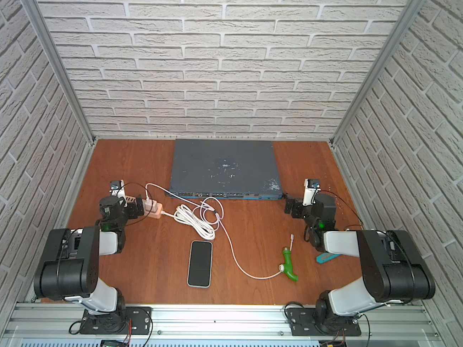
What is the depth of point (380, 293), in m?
0.456
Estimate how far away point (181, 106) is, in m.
1.124
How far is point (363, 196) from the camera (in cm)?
106.6
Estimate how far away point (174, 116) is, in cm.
116.5
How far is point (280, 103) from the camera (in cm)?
111.5
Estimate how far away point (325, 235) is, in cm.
68.9
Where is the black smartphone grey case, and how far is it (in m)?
(199, 273), 0.836 m
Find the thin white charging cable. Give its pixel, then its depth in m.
(218, 222), 0.951 m
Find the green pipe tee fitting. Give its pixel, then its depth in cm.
(288, 265), 84.7 cm
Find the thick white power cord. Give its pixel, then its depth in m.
(183, 213), 0.933 m
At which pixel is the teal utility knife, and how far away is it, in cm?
(324, 257), 88.0 cm
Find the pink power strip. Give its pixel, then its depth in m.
(156, 214), 0.950 m
